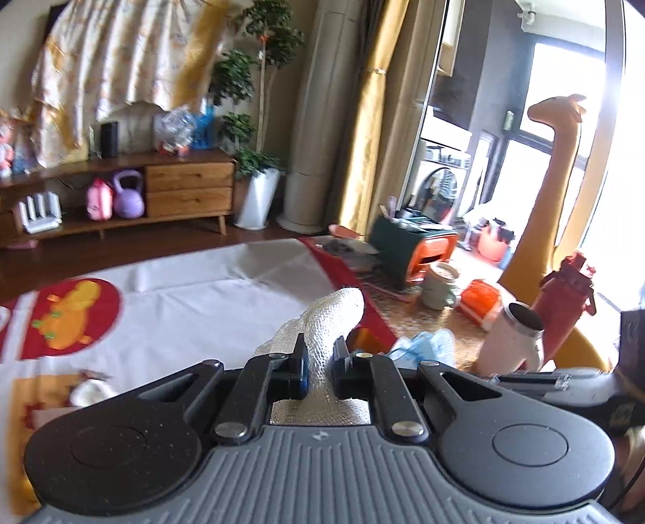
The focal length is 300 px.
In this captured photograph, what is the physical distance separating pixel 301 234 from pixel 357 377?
1802 millimetres

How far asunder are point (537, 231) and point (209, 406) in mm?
1140

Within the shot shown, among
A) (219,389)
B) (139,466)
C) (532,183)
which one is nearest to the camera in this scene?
(139,466)

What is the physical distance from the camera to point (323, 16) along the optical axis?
126.3 centimetres

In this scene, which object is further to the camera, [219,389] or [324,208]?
[324,208]

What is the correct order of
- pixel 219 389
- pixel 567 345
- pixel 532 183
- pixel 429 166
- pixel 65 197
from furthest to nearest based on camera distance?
1. pixel 532 183
2. pixel 429 166
3. pixel 65 197
4. pixel 567 345
5. pixel 219 389

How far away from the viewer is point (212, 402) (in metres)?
0.073

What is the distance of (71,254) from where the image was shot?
1203 mm

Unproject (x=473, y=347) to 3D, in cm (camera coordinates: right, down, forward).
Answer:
(29.7, 15.4, 51.7)

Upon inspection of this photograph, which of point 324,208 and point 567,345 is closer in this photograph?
point 567,345

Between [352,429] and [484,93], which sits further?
[484,93]

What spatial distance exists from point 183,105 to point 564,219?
6.149ft

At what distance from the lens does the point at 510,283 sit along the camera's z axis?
98.6cm

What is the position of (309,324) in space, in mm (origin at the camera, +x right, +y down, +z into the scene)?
(-4, 24, 128)

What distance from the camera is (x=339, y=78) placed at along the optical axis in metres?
1.439

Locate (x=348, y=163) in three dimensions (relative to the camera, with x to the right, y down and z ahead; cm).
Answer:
(15.8, -57.2, 158.5)

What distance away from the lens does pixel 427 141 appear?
5.557ft

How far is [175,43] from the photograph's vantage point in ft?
3.745

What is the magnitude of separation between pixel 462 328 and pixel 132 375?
59.2 centimetres

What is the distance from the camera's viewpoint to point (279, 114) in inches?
64.45

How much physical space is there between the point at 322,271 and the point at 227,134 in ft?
4.501

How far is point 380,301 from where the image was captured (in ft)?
1.971

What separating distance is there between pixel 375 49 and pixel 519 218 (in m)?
2.046
